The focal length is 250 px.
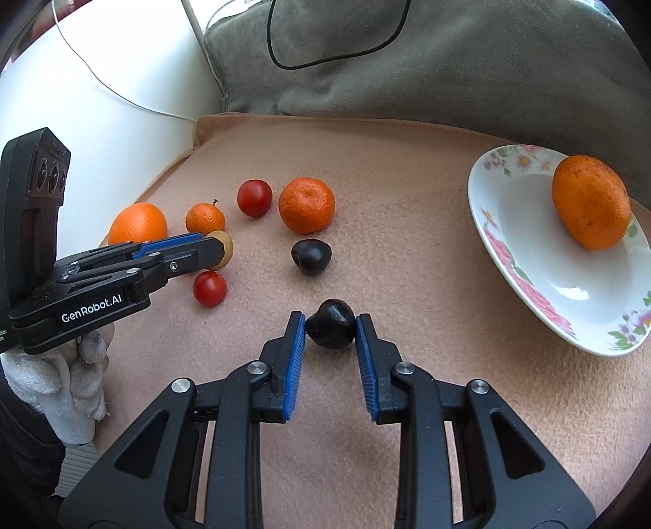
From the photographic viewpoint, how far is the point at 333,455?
0.091 meters

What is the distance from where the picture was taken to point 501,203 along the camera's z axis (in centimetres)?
13.8

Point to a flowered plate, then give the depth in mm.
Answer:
(525,260), 116 mm

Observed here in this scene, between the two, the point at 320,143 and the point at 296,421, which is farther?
the point at 320,143

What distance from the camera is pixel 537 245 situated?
12.2 centimetres

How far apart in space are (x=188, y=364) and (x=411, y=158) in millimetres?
245

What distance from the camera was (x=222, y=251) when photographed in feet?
0.502

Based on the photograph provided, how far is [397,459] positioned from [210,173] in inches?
13.38

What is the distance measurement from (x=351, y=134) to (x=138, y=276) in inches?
9.66

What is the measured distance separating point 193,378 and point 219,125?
1.223 feet

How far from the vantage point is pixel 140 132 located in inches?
10.71

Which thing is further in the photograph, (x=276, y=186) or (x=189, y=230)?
(x=276, y=186)

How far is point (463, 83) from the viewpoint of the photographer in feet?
0.486

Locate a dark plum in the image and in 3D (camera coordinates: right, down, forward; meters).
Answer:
(332, 324), at (0.002, 0.031, 0.114)

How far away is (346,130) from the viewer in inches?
10.21

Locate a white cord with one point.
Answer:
(121, 97)

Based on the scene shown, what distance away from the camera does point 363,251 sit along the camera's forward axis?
0.162 meters

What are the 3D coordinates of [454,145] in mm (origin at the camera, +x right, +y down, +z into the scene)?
(120, -105, 197)

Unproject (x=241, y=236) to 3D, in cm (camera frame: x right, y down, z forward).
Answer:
(-7.2, -1.7, 20.2)

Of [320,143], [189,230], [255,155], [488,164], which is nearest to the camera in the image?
[488,164]
